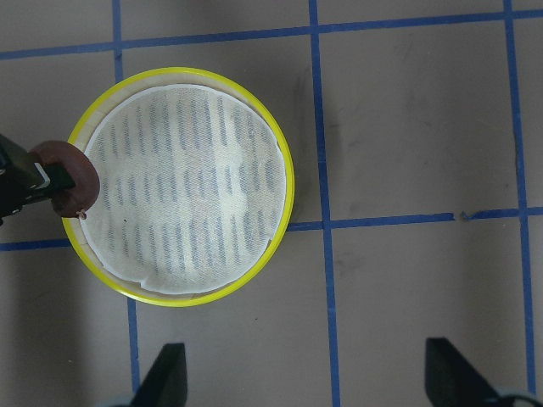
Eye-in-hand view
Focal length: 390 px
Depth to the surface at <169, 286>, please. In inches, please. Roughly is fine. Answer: Approximately 17 in.
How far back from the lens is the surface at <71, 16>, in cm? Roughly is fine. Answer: Approximately 48 cm.
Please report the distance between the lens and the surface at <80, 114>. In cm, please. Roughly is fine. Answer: Approximately 48 cm.
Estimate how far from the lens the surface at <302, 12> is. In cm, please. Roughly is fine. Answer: Approximately 48 cm.
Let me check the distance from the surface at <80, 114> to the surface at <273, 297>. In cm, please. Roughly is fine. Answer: Approximately 33 cm.
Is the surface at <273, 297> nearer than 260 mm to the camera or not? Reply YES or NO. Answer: NO.
